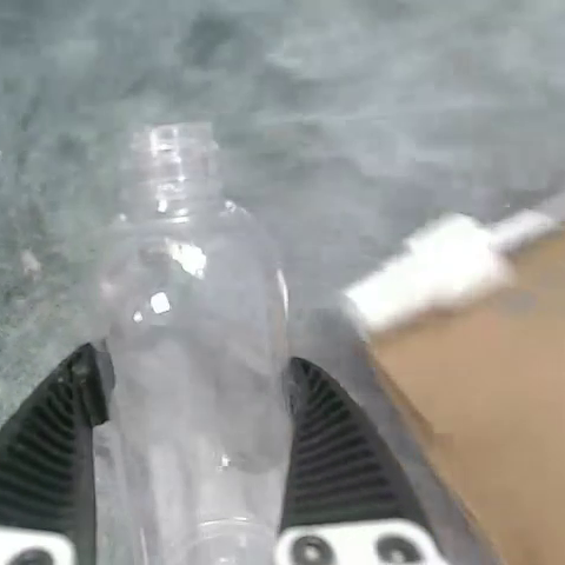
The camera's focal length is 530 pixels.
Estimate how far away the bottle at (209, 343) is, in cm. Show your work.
True size: about 5.5 cm
Endpoints: (108, 348), (285, 341)
Size in the image = sqrt((285 - 108)^2 + (348 - 341)^2) = 177 px
Depth = focal length * true size / size in the image = 530 * 5.5 / 177 = 16.5 cm
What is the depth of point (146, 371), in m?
0.158
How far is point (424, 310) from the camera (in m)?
0.162
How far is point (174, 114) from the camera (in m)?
0.155
